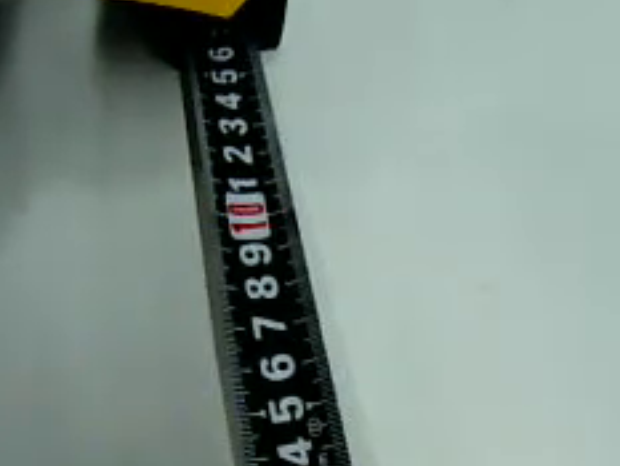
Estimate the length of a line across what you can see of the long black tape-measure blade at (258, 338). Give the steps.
Real size ≈ 2.2 cm
Endpoints: (219, 347), (318, 326)
Size in the image = sqrt((318 - 219)^2 + (347 - 326)^2) = 101 px
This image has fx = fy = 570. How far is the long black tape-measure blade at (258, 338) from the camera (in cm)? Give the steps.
Depth = focal length * real size / size in the image = 570 * 2.2 / 101 = 12.4 cm
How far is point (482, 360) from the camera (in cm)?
14.4
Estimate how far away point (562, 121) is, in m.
0.165
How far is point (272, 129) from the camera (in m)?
0.143
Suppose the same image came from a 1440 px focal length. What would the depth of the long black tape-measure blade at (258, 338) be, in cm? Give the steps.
Depth = focal length * real size / size in the image = 1440 * 2.2 / 101 = 31.4 cm
